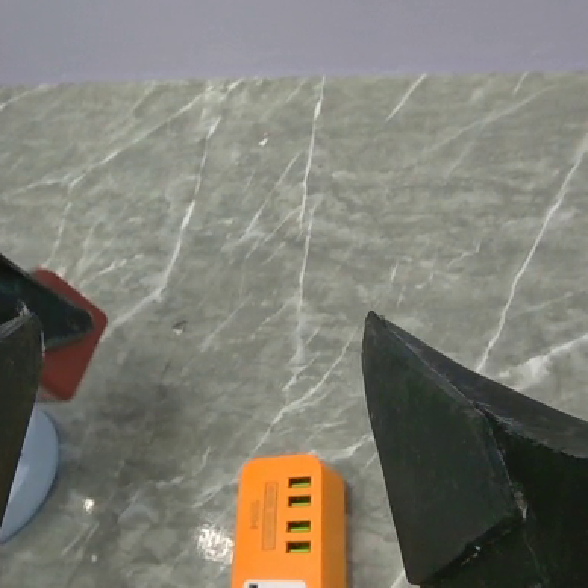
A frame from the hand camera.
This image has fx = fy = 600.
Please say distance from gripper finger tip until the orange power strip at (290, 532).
about 0.196 m
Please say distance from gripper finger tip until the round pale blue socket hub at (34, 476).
about 0.280 m
